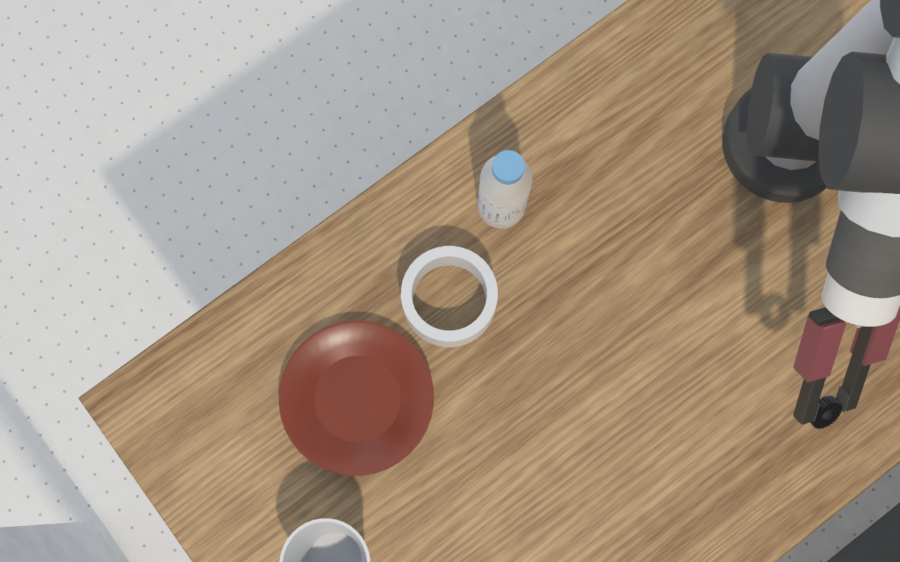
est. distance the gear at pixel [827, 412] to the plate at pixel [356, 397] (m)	0.46
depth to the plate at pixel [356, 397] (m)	1.20
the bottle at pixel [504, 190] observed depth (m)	1.12
